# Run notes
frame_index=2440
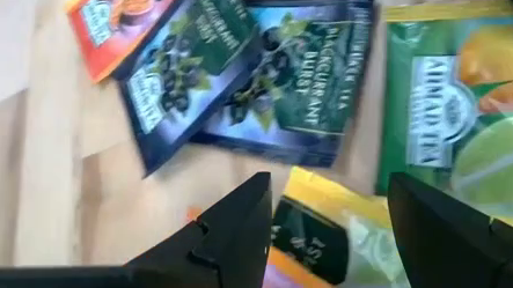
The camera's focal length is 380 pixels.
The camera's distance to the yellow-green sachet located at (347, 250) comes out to 110 millimeters.
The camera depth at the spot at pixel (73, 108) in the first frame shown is 201 millimeters.
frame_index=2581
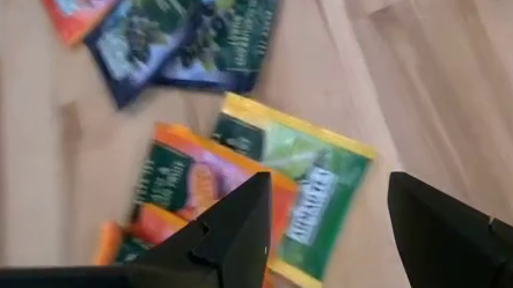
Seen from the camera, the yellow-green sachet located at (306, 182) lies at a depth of 162 millimeters.
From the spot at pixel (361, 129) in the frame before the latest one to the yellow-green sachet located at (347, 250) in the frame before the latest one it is 39 millimeters.
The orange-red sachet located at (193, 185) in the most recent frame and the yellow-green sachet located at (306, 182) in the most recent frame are 53 millimeters apart.
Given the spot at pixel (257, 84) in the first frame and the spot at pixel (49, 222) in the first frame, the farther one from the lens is the spot at pixel (49, 222) in the first frame.
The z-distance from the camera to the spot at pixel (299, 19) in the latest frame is 184 millimeters.
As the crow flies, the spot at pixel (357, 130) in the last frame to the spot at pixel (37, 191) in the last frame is 184 millimeters.
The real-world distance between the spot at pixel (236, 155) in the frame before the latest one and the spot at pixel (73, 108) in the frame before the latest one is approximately 105 millimeters.
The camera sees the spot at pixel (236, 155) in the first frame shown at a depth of 144 millimeters.
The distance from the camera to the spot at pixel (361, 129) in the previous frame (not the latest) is 121 millimeters.
